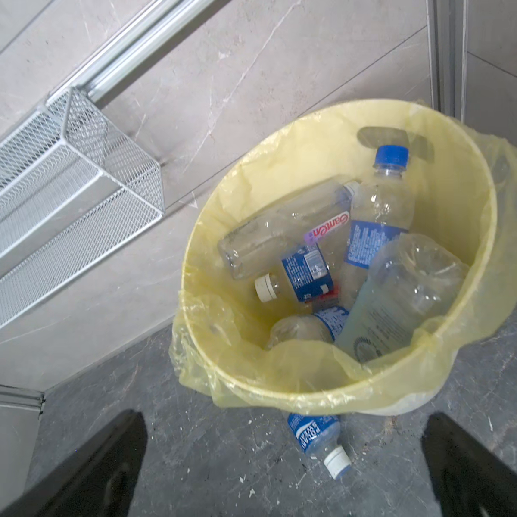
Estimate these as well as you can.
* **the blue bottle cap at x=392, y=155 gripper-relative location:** Right 10.8 centimeters / up 4.6 centimeters / forward 22.8 centimeters.
